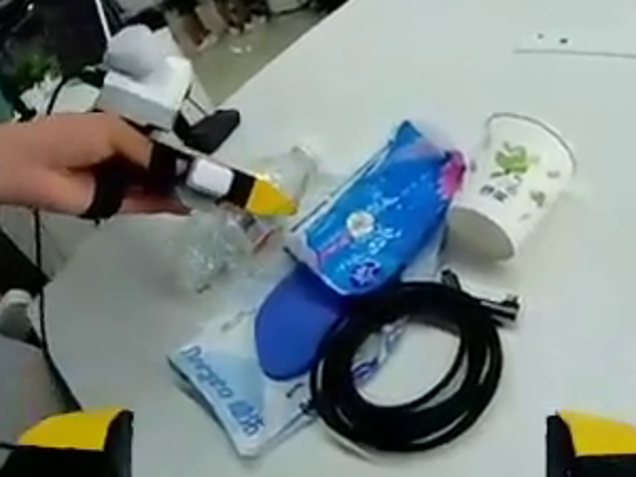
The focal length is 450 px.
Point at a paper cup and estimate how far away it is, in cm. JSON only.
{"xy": [522, 168], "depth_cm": 26.2}
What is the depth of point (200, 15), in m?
4.096
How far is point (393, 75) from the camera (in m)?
0.553
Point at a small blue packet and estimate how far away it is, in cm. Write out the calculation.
Position in the image: (384, 213)
Edge pixels: (319, 276), (452, 149)
Size in the image = √((452 - 319)² + (276 - 149)²) = 184 px
True size ≈ 13.2 cm
Distance from the camera = focal length · true size / size in the image = 450 · 13.2 / 184 = 32.3 cm
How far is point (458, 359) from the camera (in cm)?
23.5
